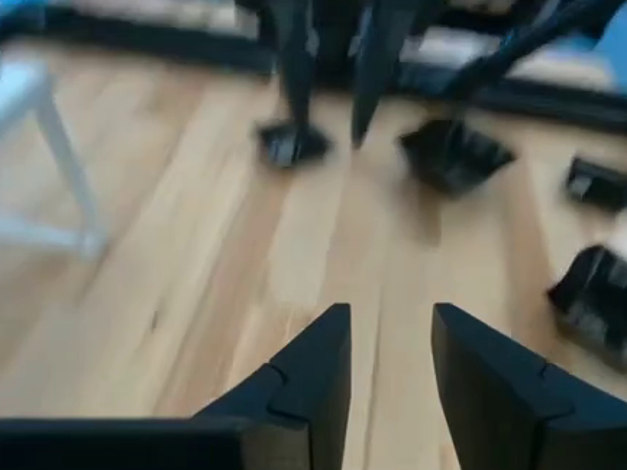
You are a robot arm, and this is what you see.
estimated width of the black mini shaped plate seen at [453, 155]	7.7 centimetres
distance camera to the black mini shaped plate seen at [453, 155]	44.3 centimetres
